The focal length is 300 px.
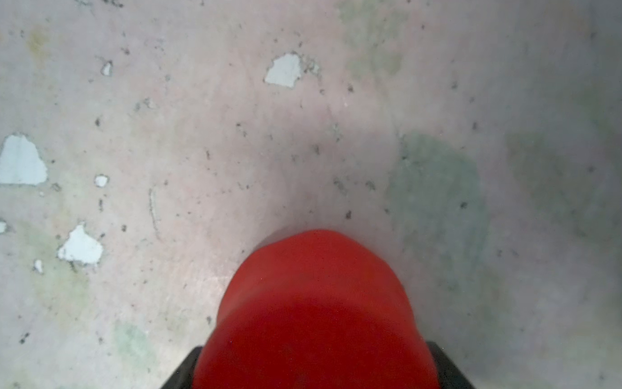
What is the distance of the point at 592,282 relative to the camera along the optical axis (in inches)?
3.98

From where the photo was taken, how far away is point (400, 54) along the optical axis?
0.094 metres

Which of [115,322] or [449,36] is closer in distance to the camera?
[449,36]

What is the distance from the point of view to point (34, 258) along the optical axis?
4.42 inches

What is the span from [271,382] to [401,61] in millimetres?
90

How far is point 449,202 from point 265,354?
0.071 meters

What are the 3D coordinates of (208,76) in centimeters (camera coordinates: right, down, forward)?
(-3.4, -3.6, 9.9)

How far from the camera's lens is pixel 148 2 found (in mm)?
97

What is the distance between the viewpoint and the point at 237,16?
0.314ft

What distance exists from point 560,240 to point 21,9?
192 millimetres

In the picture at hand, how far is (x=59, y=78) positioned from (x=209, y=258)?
7.8 cm

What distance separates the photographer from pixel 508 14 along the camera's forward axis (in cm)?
9.1

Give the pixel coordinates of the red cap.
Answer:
(315, 325)

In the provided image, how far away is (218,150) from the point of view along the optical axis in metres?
0.102

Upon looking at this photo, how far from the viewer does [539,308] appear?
0.339ft

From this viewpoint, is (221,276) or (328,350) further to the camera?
(221,276)

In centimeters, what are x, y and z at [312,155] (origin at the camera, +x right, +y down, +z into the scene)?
(0.1, -1.2, 10.1)

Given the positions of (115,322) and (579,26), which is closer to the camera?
(579,26)
